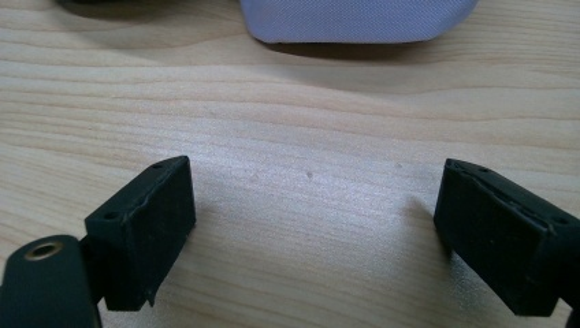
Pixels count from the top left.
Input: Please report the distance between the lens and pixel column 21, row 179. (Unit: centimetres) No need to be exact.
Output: 11
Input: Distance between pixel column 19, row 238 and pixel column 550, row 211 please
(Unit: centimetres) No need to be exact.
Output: 15
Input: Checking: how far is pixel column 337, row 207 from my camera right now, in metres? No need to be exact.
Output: 0.10
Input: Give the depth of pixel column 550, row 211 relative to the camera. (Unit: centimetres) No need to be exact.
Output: 6
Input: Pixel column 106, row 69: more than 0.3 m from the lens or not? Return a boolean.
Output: False
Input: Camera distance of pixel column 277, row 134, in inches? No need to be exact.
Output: 5
